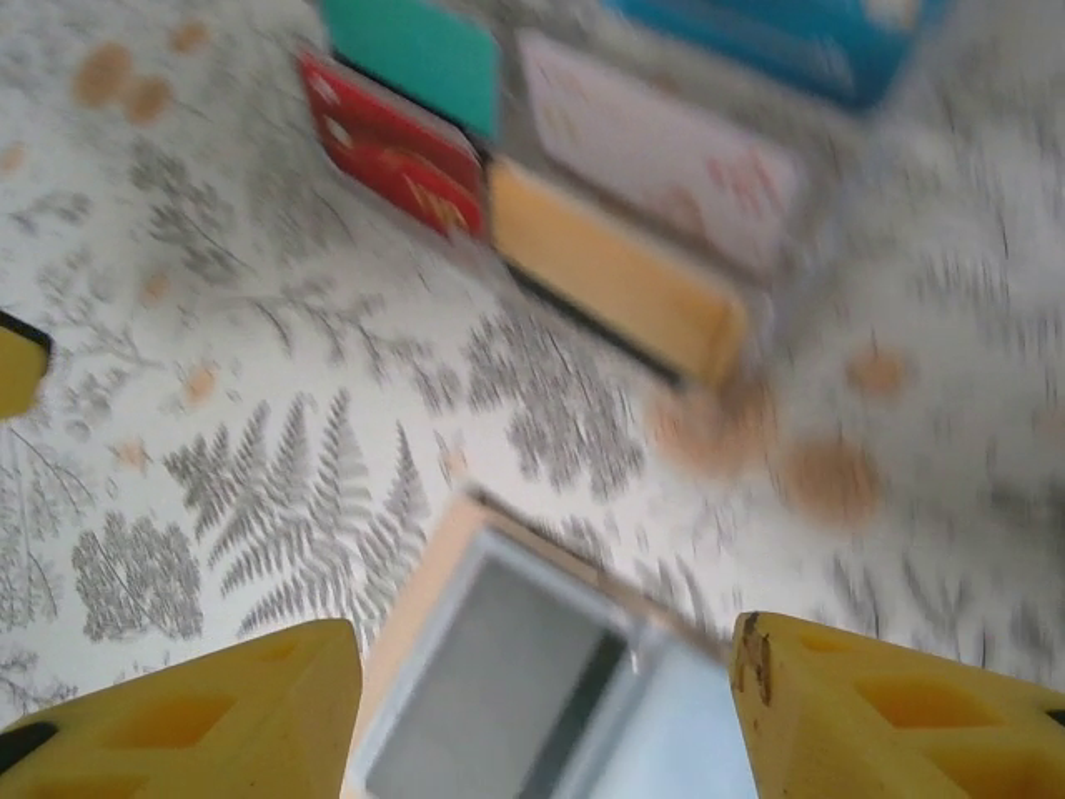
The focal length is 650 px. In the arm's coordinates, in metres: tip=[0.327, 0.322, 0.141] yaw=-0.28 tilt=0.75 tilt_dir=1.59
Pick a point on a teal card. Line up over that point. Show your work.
Teal card: at (420, 49)
Where the gripper would land: (642, 607)
Gap right in the picture ≈ -0.054 m
Gap up in the picture ≈ 0.174 m
Picture right, in the arm's axes = (cos(yaw), sin(yaw)) = (cos(-0.28), sin(-0.28)) = (0.961, -0.276)
Picture up, in the arm's axes = (-sin(yaw), cos(yaw)) = (0.276, 0.961)
Move = gap right × picture right + gap up × picture up = -0.054 × (0.961, -0.276) + 0.174 × (0.276, 0.961) = (-0.004, 0.182) m
Target = tip + move = (0.327, 0.322) + (-0.004, 0.182) = (0.323, 0.504) m
Length of the move = √((-0.004)² + 0.182²) = 0.182 m
Lined up before the move (within 0.02 m)? 0.182 ≥ 0.02, so no
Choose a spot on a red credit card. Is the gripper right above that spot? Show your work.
Red credit card: at (383, 140)
Where the gripper would land: (642, 607)
Gap right in the picture ≈ -0.077 m
Gap up in the picture ≈ 0.159 m
Picture right, in the arm's axes = (cos(yaw), sin(yaw)) = (cos(-0.28), sin(-0.28)) = (0.961, -0.276)
Picture up, in the arm's axes = (-sin(yaw), cos(yaw)) = (0.276, 0.961)
Move = gap right × picture right + gap up × picture up = -0.077 × (0.961, -0.276) + 0.159 × (0.276, 0.961) = (-0.030, 0.174) m
Target = tip + move = (0.327, 0.322) + (-0.030, 0.174) = (0.297, 0.496) m
Length of the move = √((-0.030)² + 0.174²) = 0.177 m
Lined up (within 0.02 m)? 0.177 ≥ 0.02, so no
